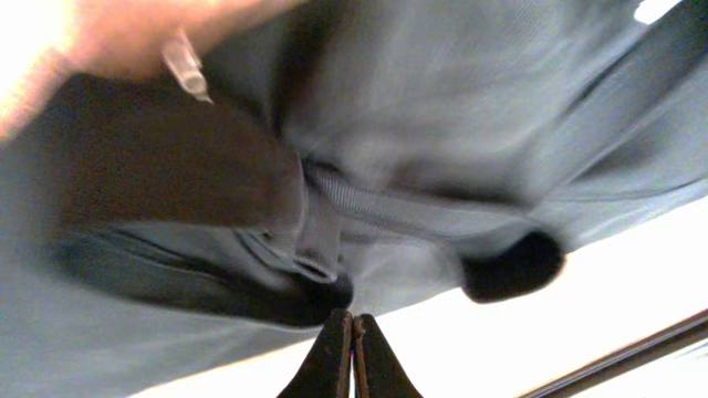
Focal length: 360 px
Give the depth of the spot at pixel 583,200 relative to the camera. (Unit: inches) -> 6.1 inches
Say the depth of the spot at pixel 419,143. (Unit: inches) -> 4.8 inches
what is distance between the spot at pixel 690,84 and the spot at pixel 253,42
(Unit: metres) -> 0.148 metres
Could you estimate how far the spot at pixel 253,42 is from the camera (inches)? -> 3.7 inches
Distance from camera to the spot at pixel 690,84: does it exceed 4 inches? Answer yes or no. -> Yes
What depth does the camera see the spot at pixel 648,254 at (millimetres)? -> 215 millimetres
